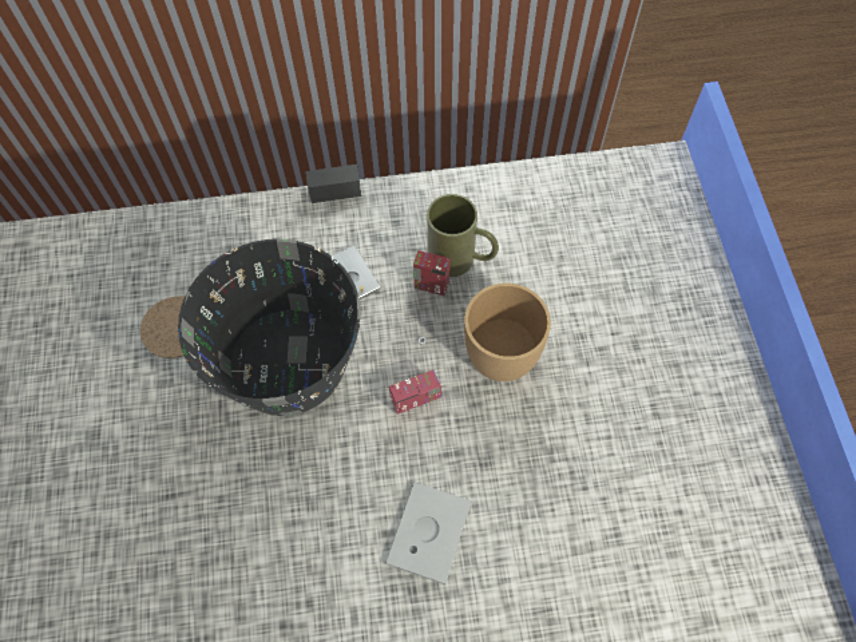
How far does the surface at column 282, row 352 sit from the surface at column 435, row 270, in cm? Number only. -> 25
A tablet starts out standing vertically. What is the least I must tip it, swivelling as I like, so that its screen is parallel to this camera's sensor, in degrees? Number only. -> 63
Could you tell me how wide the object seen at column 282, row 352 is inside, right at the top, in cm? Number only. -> 23
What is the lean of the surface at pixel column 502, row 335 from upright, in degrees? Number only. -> 90
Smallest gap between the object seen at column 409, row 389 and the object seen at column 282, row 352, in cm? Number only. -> 6
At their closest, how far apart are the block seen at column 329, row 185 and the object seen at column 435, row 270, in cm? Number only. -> 17
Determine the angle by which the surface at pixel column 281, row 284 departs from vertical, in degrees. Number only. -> 14
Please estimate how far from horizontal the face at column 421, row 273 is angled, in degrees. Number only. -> 89
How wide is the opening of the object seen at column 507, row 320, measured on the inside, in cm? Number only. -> 11
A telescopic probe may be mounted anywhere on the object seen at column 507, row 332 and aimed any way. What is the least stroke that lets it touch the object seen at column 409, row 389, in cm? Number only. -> 5
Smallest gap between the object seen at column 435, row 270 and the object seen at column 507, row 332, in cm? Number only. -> 6
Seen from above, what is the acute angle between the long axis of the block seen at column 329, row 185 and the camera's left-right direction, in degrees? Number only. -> 10
